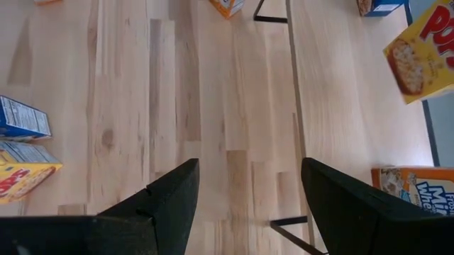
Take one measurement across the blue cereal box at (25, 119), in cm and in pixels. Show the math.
Actual size ≈ 5.1 cm
Edge pixels: (25, 105), (25, 141)
Size in pixels = 141 − 105 = 36 px
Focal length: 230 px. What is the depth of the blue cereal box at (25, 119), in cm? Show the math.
Depth = focal length × actual size / size in pixels = 230 × 5.1 / 36 = 32.6 cm
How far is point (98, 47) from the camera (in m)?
0.397
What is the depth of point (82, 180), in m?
0.359
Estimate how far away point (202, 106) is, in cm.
41.8
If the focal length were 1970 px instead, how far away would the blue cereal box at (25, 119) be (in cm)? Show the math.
Depth = focal length × actual size / size in pixels = 1970 × 5.1 / 36 = 279.1 cm
